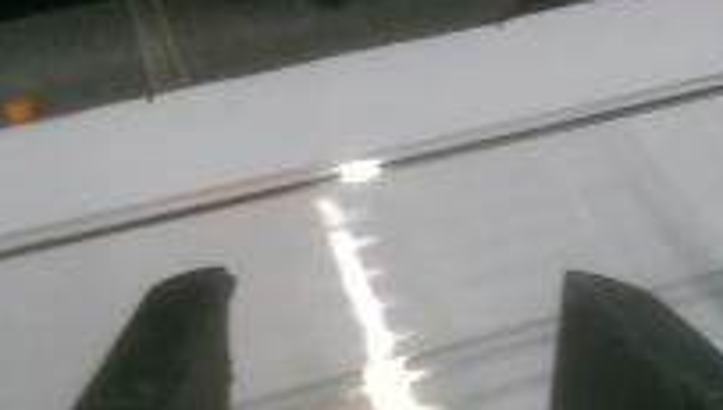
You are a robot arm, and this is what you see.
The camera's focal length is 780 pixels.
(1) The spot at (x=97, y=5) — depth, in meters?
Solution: 1.295m
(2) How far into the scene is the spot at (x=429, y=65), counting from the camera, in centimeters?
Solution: 26.9cm
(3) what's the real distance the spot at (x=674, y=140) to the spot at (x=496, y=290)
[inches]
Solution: 3.0in
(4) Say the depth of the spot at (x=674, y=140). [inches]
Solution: 9.2in
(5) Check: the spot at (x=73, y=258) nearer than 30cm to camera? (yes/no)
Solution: Yes
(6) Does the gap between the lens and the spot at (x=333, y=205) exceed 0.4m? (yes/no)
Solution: No
